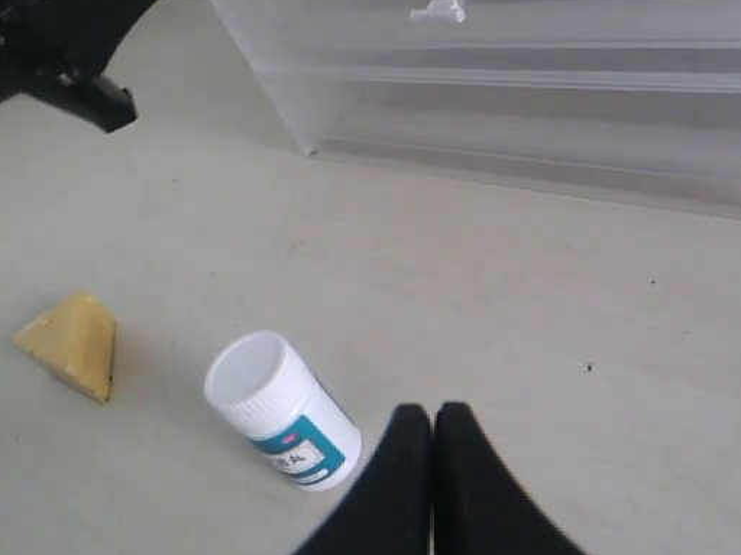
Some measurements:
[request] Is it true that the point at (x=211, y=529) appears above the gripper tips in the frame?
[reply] No
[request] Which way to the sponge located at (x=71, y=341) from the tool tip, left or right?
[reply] left
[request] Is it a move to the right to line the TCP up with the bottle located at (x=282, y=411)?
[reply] No
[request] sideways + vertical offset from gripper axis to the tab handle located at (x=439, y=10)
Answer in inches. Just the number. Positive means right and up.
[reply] (0.2, 2.6)
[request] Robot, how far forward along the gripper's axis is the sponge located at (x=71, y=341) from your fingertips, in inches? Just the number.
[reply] 10.5
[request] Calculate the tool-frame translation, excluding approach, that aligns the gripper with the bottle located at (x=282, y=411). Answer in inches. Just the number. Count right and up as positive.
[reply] (-2.1, -2.7)
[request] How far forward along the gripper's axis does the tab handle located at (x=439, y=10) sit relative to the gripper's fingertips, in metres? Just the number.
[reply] 0.265
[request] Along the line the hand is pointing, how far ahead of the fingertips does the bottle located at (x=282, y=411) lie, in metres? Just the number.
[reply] 0.124
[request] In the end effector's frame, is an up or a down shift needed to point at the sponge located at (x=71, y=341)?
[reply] down
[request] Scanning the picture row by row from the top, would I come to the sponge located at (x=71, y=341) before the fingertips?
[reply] Yes
